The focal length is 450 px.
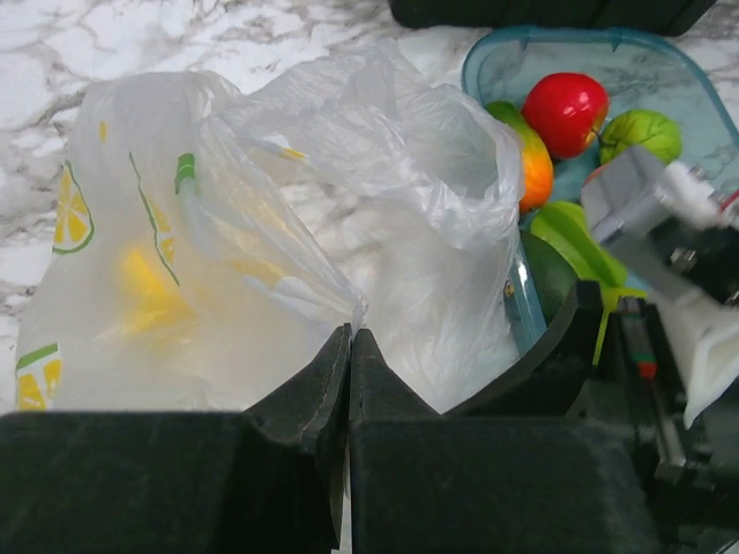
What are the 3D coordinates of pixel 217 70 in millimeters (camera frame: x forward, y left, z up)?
(453, 157, 214)

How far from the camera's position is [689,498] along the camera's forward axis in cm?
13.3

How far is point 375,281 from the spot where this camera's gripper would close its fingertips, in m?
0.245

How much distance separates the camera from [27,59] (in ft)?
1.408

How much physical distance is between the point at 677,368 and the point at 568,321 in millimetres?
45

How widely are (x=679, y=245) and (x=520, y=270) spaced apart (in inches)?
8.16

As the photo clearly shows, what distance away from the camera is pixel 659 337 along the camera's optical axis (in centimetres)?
15.5

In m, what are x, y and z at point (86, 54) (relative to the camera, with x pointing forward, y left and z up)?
(0.440, 0.282, 0.224)

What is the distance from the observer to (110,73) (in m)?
0.435

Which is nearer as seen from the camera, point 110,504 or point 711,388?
point 110,504

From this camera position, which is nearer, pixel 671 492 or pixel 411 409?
pixel 411 409

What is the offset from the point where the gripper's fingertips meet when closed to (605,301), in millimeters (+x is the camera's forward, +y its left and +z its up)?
(209, -192, 3)

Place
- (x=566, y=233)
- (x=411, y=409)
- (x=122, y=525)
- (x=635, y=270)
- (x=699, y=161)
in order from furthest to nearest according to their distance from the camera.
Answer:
1. (x=699, y=161)
2. (x=566, y=233)
3. (x=635, y=270)
4. (x=411, y=409)
5. (x=122, y=525)

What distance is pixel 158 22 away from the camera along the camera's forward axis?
0.468 m

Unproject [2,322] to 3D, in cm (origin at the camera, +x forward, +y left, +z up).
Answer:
(34.1, 28.2, -3.1)

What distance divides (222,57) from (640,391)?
1.581 ft

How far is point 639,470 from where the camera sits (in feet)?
0.435

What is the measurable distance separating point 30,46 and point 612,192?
542mm

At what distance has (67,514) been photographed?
0.029 metres

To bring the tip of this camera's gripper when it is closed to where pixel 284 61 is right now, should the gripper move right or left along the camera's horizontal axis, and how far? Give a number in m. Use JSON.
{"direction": "left", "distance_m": 0.086}

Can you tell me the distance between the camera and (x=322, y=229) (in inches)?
15.97

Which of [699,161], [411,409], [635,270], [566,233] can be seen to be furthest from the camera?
[699,161]

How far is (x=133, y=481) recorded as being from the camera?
30 millimetres

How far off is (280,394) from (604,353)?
14.2 cm

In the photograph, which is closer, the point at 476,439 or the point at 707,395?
the point at 476,439

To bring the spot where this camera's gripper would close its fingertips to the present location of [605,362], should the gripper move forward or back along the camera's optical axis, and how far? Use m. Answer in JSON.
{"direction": "forward", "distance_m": 0.026}

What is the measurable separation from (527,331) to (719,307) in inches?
7.69
